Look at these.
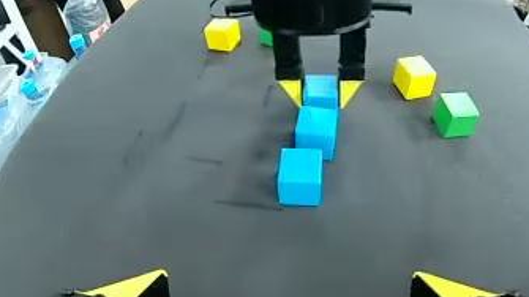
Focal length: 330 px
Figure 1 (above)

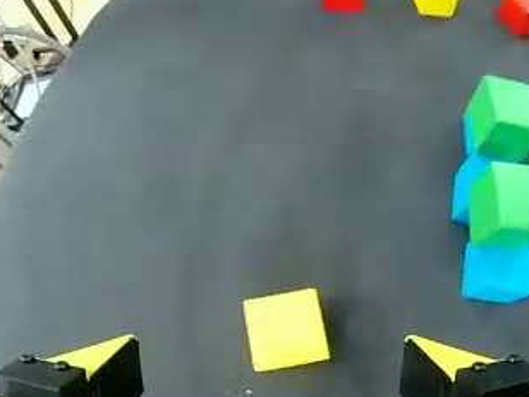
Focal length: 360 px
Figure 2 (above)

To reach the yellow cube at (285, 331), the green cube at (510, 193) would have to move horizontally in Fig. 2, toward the left.
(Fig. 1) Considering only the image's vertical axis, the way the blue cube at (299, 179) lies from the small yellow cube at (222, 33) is down.
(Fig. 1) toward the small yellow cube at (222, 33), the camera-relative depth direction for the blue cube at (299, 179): farther
